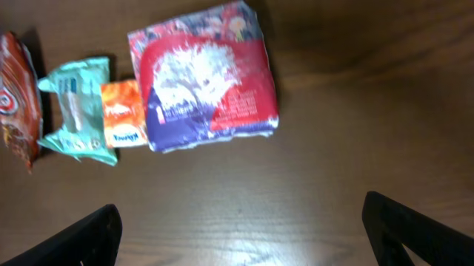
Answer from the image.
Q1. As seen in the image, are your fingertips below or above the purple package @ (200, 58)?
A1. below

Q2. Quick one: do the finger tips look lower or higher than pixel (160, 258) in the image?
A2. higher

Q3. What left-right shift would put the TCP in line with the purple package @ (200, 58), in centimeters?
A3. left by 3.3

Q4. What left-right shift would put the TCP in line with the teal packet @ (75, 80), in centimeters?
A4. left by 18.0

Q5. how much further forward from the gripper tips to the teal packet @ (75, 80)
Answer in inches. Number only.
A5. 7.6

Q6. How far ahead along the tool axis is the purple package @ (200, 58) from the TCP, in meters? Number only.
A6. 0.157

